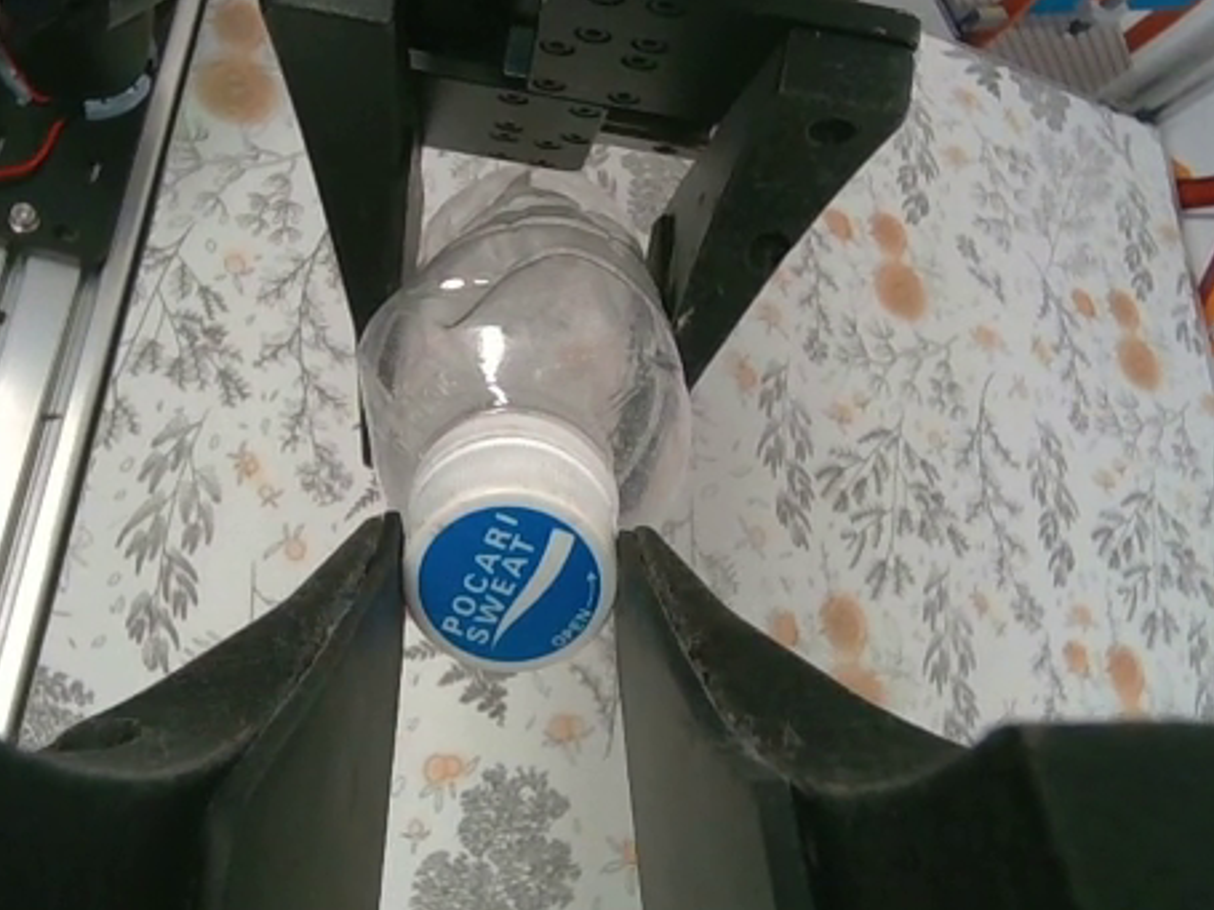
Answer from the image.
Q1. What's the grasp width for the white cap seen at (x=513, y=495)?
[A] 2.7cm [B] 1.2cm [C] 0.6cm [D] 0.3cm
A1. [A]

